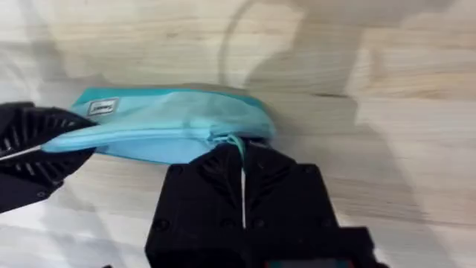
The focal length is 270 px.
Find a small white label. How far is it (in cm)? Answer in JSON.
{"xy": [101, 107], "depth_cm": 28.2}
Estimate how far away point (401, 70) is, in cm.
25.5
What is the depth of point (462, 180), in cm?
27.6
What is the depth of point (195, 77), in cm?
29.6
